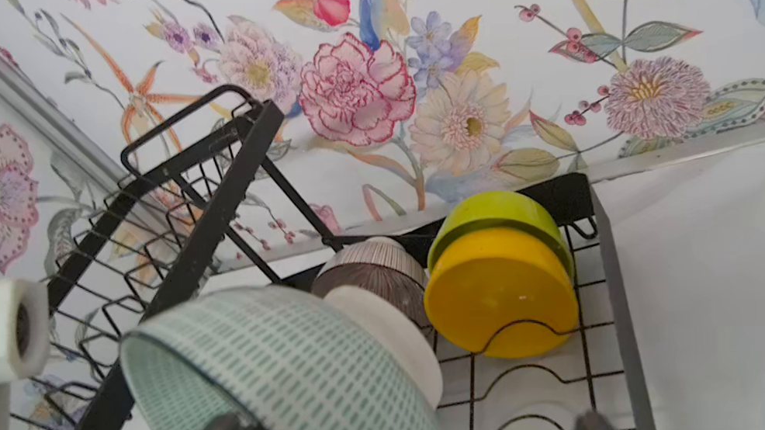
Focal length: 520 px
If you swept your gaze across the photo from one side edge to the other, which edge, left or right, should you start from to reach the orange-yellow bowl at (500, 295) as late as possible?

left

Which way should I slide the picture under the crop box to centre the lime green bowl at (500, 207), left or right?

left

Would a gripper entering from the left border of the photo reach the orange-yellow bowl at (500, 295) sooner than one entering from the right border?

no

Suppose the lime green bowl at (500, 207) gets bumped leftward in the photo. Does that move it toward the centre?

yes

